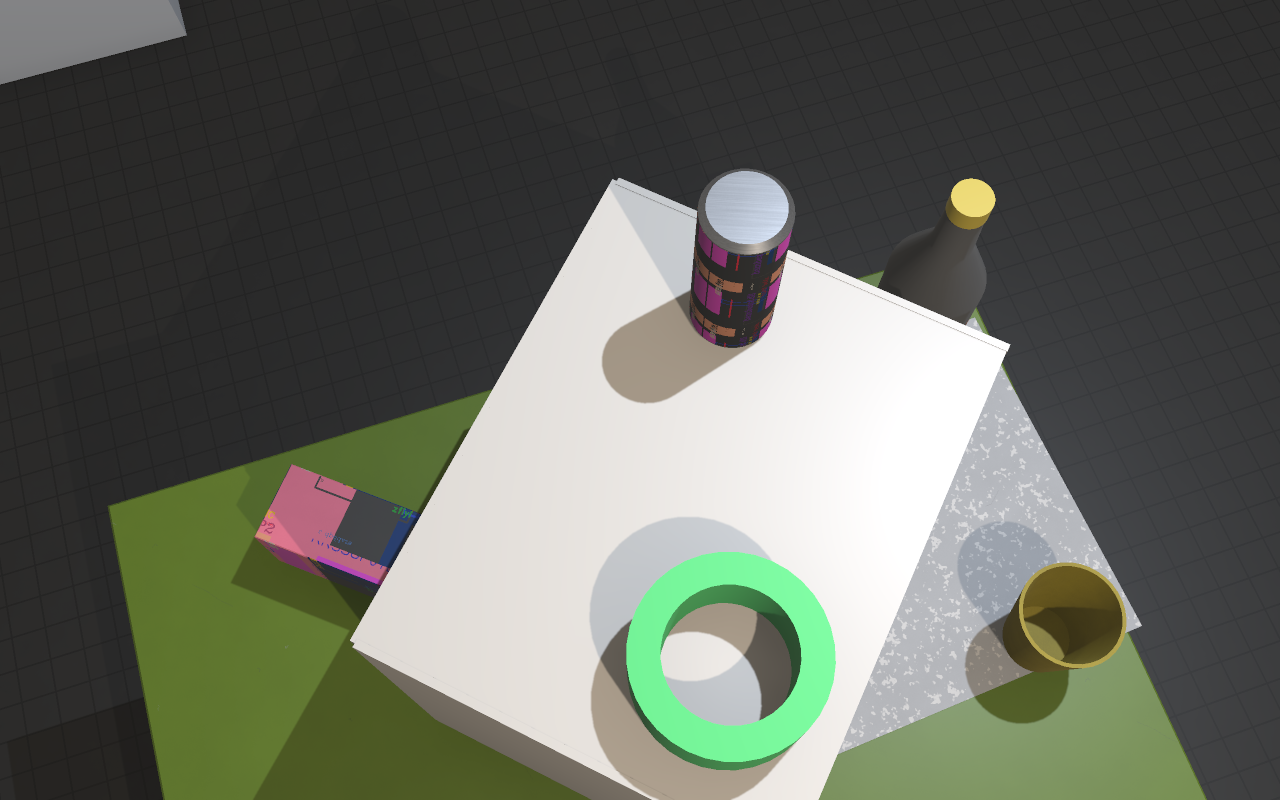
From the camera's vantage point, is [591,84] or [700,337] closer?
[700,337]

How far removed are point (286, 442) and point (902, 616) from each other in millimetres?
1003

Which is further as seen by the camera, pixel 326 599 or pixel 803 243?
pixel 803 243

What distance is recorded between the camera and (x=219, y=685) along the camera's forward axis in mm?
1057

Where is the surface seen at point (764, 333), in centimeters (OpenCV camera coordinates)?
(7.9, -4.2, 81.5)

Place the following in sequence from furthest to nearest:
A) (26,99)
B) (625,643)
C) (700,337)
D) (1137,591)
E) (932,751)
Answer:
1. (26,99)
2. (1137,591)
3. (932,751)
4. (700,337)
5. (625,643)

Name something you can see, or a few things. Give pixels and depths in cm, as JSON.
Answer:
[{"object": "can", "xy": [739, 256], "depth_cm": 69.2}, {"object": "cup", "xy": [1065, 620], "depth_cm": 106.7}]

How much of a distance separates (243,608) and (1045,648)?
66.8 centimetres

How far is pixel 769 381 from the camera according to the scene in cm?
80.3

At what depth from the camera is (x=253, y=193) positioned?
75.54 inches

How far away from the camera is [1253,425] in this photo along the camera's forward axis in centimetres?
178.7

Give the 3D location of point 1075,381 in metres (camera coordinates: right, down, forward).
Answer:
(0.612, -0.026, 1.811)

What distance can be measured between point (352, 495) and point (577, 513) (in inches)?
12.81

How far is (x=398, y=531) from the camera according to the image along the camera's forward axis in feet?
3.358

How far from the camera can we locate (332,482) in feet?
3.406

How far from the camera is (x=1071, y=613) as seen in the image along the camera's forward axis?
3.460ft

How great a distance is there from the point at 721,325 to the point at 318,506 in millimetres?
418

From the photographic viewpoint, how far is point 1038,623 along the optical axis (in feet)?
3.513
